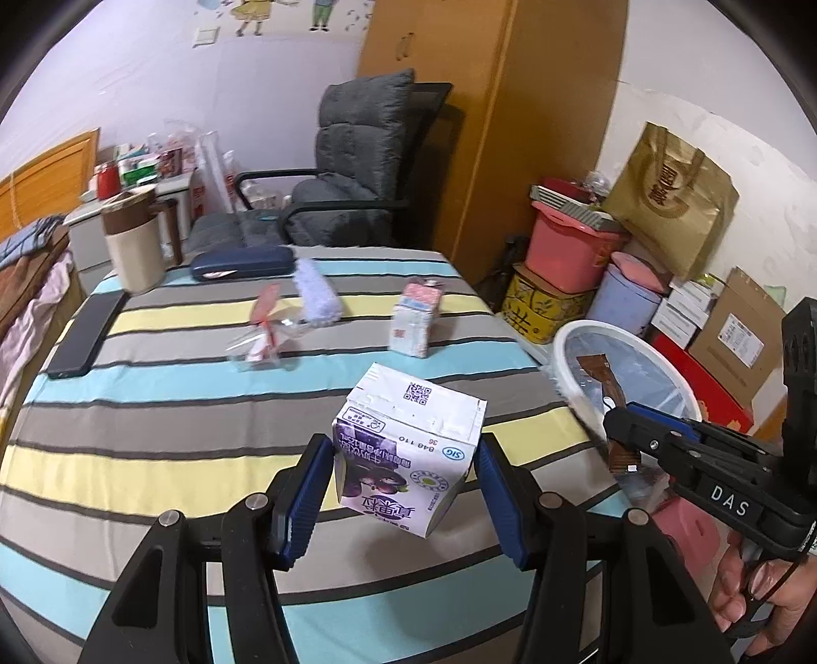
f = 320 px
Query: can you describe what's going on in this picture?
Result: a black gripper with blue pads holds a white and purple carton over a striped table in a cluttered room, while a hand works another gripper holding a brown wrapper near a bin on the right.
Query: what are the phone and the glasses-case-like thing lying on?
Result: they're on a table covered with a striped cloth in grey, yellow, light blue and black.
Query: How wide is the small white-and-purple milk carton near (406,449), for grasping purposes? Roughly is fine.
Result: 2 inches.
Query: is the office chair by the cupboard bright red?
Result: no, it's dark grey
